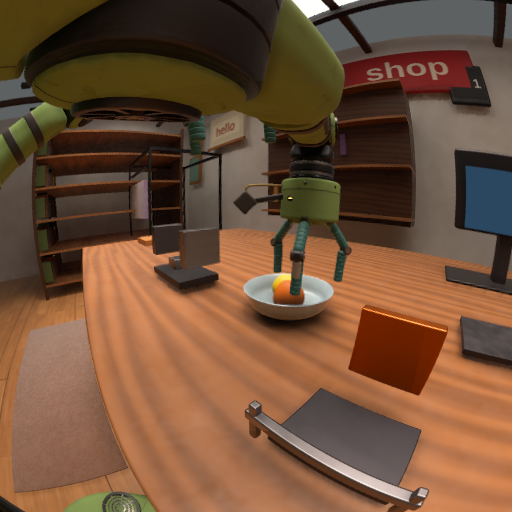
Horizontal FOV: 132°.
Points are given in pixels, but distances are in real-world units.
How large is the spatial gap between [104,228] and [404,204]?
5207mm

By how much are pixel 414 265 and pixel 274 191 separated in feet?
6.746

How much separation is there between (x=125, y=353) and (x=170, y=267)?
39.0 centimetres

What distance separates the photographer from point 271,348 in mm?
318

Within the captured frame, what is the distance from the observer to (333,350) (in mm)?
304

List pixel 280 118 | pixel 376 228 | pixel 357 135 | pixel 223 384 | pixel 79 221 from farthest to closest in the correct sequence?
pixel 79 221
pixel 376 228
pixel 357 135
pixel 223 384
pixel 280 118

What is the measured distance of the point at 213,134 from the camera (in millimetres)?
4044

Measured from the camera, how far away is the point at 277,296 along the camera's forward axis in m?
0.402

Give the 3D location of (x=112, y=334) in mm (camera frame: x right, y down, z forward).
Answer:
(-255, 139, 321)

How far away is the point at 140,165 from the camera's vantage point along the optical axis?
311.1cm

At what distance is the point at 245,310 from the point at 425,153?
2.518 metres

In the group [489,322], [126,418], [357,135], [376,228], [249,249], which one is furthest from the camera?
[376,228]

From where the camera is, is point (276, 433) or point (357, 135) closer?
point (276, 433)

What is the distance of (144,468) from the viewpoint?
113mm

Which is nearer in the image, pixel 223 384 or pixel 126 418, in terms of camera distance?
pixel 126 418

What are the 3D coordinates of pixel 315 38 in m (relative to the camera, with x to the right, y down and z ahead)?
(0.027, -0.097, 0.063)

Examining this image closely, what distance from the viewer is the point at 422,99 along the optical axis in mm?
1522

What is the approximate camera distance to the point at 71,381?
3.175 ft

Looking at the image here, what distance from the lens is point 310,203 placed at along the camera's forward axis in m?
0.262

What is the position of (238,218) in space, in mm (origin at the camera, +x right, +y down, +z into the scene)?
(-323, -692, 4056)

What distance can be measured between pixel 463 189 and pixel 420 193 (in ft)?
5.697

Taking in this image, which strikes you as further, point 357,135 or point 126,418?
point 357,135

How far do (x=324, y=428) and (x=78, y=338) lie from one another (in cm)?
218.7
